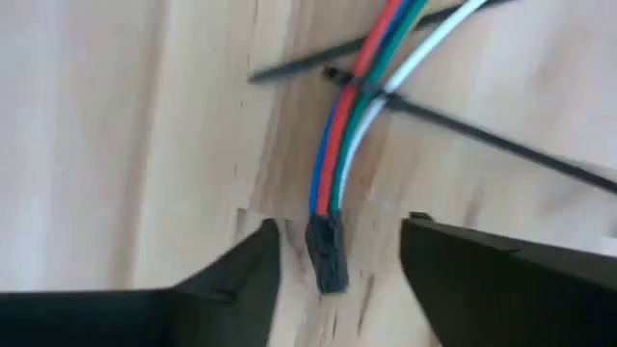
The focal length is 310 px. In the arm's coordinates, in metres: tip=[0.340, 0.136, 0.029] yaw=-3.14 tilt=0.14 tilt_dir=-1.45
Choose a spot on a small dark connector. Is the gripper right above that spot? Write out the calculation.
Small dark connector: pixel (328, 253)
Where the gripper would land: (334, 202)
Error right in the image ≈ -0.003 m
Error up in the image ≈ -0.023 m
Image right, in the arm's axes = (cos(yaw), sin(yaw)) = (cos(-3.14), sin(-3.14)) = (-1.000, -0.002)
Image up, in the arm's axes = (-sin(yaw), cos(yaw)) = (0.002, -1.000)
Move = error right × image right + error up × image up = -0.003 × (-1.000, -0.002) + (-0.023) × (0.002, -1.000) = (0.003, 0.023) m
Target = tip + move = (0.340, 0.136) + (0.003, 0.023) = (0.343, 0.159) m
Length of the move = √(0.003² + 0.023²) = 0.023 m
Lined up (within 0.02 m)? 0.023 ≥ 0.02, so no
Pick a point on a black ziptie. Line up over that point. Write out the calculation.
Black ziptie: pixel (391, 97)
Where the gripper would land: (334, 202)
Error right in the image ≈ 0.022 m
Error up in the image ≈ 0.045 m
Image right, in the arm's axes = (cos(yaw), sin(yaw)) = (cos(-3.14), sin(-3.14)) = (-1.000, -0.002)
Image up, in the arm's axes = (-sin(yaw), cos(yaw)) = (0.002, -1.000)
Move = error right × image right + error up × image up = 0.022 × (-1.000, -0.002) + 0.045 × (0.002, -1.000) = (-0.022, -0.045) m
Target = tip + move = (0.340, 0.136) + (-0.022, -0.045) = (0.318, 0.091) m
Length of the move = √((-0.022)² + (-0.045)²) = 0.050 m
Lined up before moving (within 0.02 m)? 0.050 ≥ 0.02, so no
